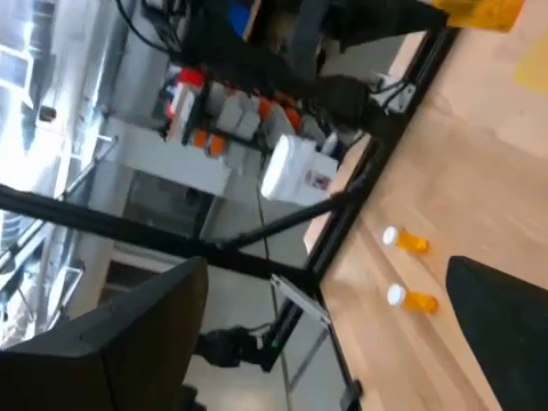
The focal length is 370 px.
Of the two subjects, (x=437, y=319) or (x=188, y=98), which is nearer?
(x=437, y=319)

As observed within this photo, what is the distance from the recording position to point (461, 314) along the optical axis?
95mm

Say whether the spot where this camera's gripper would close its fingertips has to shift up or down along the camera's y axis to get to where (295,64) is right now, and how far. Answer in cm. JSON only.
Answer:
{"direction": "up", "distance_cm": 12.0}

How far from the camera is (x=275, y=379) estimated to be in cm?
280.7

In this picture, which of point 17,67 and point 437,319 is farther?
point 17,67

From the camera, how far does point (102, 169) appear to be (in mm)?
4873

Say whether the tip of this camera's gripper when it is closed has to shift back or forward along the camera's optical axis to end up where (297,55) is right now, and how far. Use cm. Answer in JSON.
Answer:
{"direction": "forward", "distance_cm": 14.7}

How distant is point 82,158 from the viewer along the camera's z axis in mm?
4552

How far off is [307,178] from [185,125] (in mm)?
967

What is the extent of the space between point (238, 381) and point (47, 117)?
351.7 cm

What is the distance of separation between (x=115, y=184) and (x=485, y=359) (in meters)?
5.334

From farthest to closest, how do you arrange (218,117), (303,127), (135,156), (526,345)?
(135,156)
(303,127)
(218,117)
(526,345)

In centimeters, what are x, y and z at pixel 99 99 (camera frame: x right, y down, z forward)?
(-204.4, -124.3, 440.7)

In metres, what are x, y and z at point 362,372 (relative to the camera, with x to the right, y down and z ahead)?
(0.138, 0.260, 0.563)

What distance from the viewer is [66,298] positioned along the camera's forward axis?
4906mm

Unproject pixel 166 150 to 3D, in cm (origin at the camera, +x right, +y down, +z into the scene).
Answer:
(-142.1, -73.3, 493.8)

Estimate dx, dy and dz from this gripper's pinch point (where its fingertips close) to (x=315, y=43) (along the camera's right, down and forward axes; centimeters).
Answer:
(1.3, -12.7, 13.6)

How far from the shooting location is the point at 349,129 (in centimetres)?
65.0

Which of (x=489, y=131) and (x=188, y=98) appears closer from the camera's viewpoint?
(x=489, y=131)

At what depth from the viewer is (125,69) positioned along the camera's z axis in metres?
4.351

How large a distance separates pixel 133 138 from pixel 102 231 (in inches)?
182.23

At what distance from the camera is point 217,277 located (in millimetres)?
5235

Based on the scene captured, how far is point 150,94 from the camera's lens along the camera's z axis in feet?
14.766

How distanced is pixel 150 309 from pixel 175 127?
2745 mm

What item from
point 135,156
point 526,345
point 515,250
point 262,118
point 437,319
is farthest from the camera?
point 135,156

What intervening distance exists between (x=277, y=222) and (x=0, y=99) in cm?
410.6

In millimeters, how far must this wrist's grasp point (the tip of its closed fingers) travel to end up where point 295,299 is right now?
659
